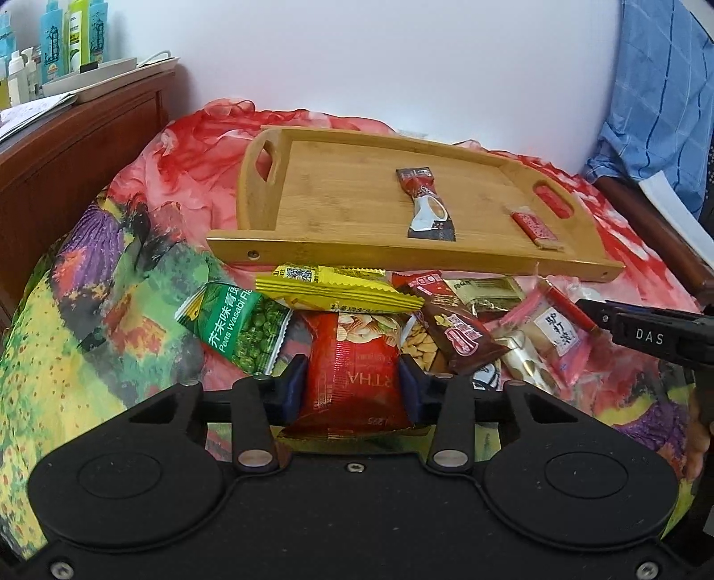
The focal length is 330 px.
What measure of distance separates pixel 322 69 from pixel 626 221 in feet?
2.222

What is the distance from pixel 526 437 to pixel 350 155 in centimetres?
37.5

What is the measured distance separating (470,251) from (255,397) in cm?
19.2

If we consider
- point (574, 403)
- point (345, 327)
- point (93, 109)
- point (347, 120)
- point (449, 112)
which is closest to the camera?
point (345, 327)

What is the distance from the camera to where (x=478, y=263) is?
0.241 m

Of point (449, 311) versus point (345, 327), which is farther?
point (449, 311)

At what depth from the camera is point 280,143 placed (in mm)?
359

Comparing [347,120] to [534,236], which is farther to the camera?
[347,120]

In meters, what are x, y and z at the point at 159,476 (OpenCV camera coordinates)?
(-0.037, 0.037, 0.047)

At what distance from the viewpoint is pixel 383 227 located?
0.270 meters

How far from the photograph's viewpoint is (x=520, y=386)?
0.299 feet

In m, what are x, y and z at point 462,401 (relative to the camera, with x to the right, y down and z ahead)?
(0.030, 0.033, 0.085)

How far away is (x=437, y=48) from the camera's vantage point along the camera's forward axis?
52.8 centimetres

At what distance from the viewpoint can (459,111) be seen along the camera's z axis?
2.033ft

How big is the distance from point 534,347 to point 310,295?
151 millimetres

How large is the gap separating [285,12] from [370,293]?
0.618m

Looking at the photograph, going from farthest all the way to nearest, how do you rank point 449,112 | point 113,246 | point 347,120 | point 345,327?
1. point 449,112
2. point 347,120
3. point 113,246
4. point 345,327

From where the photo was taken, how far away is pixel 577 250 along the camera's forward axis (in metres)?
0.299

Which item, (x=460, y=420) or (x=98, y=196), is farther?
(x=98, y=196)

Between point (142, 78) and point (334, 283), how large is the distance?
52.9cm

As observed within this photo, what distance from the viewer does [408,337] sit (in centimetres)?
19.7

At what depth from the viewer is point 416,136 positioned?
0.559 meters

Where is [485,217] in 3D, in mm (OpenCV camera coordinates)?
(131, -65, 315)
